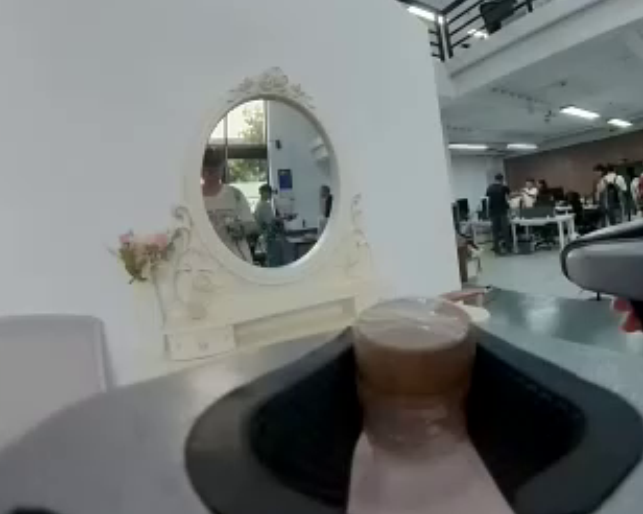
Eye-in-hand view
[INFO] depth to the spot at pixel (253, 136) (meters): 1.047
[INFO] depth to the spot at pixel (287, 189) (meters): 1.113
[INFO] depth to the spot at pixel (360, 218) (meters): 1.178
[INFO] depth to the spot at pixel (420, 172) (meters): 1.301
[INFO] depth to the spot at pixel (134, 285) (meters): 0.909
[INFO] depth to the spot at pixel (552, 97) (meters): 3.609
